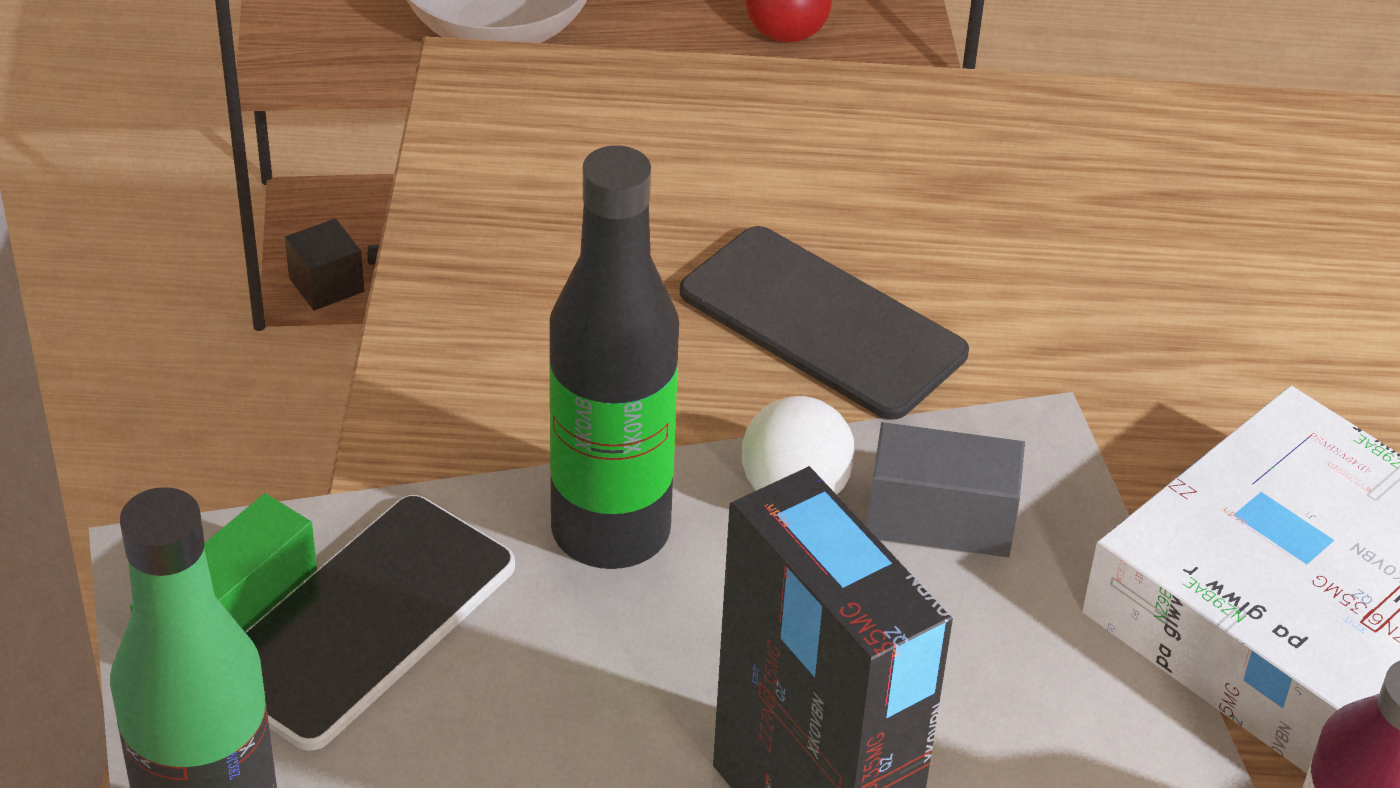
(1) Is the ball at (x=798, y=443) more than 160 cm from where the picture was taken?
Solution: no
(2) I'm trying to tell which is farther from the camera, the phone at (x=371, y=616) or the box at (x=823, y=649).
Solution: phone
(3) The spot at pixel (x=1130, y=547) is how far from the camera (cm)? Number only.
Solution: 124
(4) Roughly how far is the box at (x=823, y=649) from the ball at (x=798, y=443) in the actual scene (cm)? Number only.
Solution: 24
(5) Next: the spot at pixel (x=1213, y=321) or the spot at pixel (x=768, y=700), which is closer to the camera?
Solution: spot at pixel (x=768, y=700)
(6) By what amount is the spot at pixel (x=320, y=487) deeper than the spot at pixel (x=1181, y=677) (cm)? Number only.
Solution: 108
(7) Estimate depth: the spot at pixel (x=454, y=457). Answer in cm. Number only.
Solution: 134
